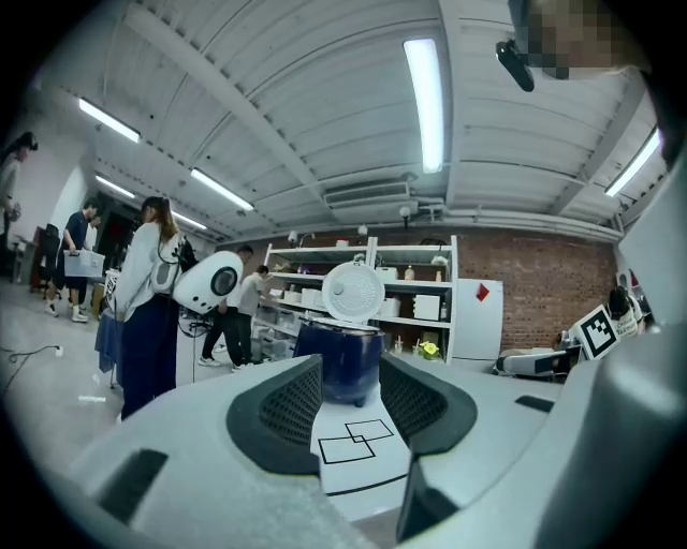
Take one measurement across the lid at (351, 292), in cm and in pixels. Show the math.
True size ≈ 25.9 cm
Opposite edges: (322, 292), (383, 292)
Size in pixels = 383 - 322 = 61 px
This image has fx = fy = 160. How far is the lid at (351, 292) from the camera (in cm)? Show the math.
Distance from the camera = focal length × true size / size in pixels = 160 × 25.9 / 61 = 67.9 cm
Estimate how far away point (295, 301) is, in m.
2.27
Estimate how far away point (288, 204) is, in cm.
297.0
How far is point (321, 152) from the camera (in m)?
1.75
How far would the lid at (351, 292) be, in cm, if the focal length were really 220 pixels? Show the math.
Distance from the camera = focal length × true size / size in pixels = 220 × 25.9 / 61 = 93.4 cm
